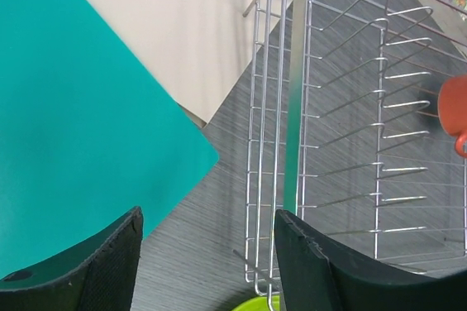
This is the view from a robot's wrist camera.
When laying out callouts, which side of the orange mug, right or left, is farther from the gripper?
right
Which side of the orange mug is its far side from the gripper, left or right, as the camera sees it?
right
